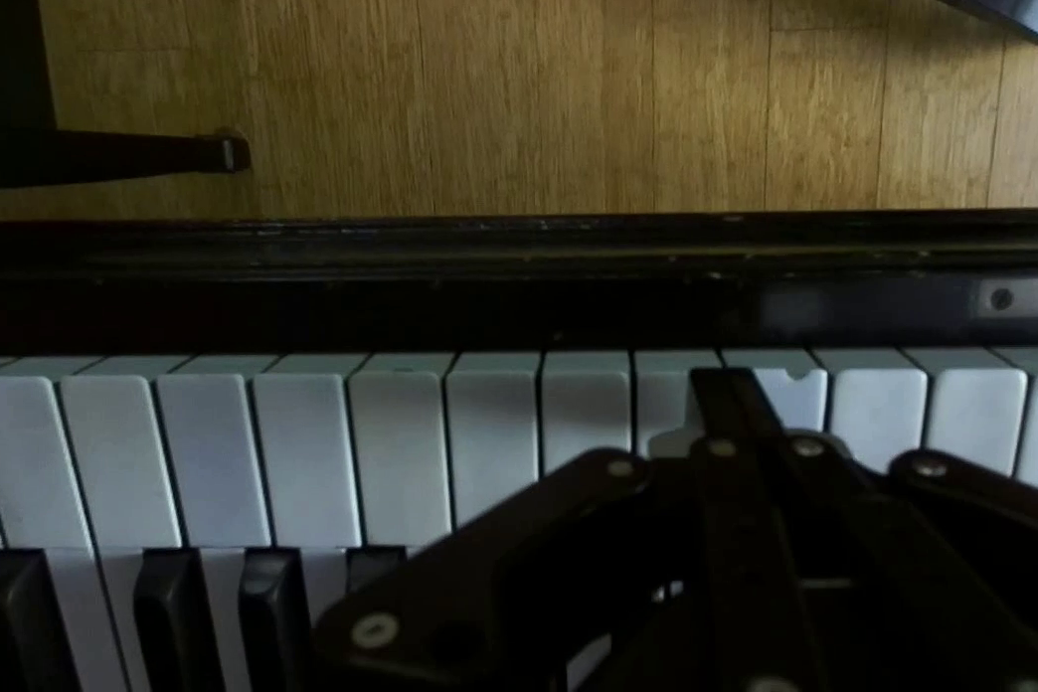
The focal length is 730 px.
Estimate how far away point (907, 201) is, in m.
0.899
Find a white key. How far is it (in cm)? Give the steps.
Pixel: (878, 380)
Edges: (830, 410), (924, 410)
Apparent size = 924 - 830 = 94 px
Actual size: about 2.2 cm
Distance = focal length * actual size / apparent size = 730 * 2.2 / 94 = 17.1 cm
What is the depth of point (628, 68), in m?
0.868
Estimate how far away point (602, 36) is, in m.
0.860
